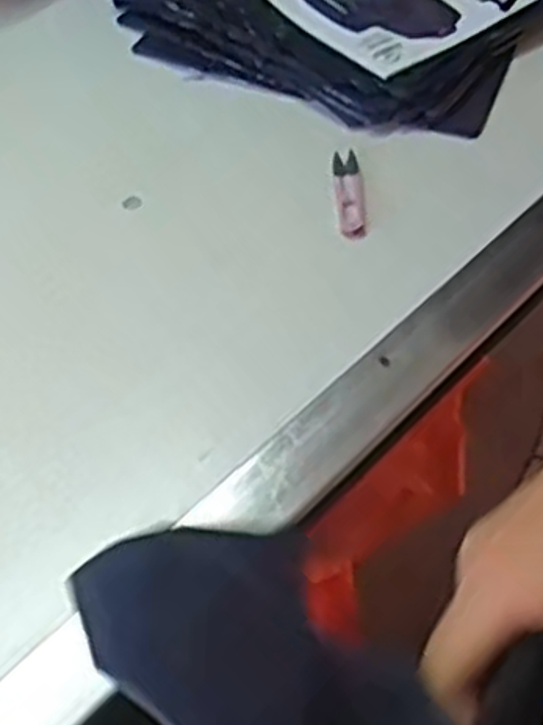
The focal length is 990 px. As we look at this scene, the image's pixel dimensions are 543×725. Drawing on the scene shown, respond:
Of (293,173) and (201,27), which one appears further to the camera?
(201,27)

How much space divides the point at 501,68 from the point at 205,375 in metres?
0.44

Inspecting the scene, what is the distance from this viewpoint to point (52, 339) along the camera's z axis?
0.73 metres

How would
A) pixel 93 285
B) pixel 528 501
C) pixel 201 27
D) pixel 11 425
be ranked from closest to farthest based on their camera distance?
pixel 528 501 < pixel 11 425 < pixel 93 285 < pixel 201 27

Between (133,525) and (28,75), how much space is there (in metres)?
0.48

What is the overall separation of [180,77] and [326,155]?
0.17m

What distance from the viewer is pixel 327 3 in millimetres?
938

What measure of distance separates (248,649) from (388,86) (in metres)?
0.62

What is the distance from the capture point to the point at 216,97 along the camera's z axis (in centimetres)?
88.2

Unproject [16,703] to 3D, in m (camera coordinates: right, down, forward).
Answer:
(-0.138, 0.183, 0.563)

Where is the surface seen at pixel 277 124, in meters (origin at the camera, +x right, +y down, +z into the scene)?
(0.006, -0.211, 0.862)

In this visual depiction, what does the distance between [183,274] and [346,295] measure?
13.1 centimetres

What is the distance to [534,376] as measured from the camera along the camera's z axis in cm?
165.3

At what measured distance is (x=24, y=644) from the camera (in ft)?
1.89

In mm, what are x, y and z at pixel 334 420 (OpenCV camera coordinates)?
(42, 38, 677)

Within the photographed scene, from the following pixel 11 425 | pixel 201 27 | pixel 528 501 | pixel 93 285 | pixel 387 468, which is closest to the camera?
pixel 528 501

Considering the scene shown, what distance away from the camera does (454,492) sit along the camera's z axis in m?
1.58

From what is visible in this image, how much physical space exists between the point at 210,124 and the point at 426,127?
0.19 metres

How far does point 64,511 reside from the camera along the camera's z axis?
633 millimetres

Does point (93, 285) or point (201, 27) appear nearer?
point (93, 285)

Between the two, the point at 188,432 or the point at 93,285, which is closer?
the point at 188,432

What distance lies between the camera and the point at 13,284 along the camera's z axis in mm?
760

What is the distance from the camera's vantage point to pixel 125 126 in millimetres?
853
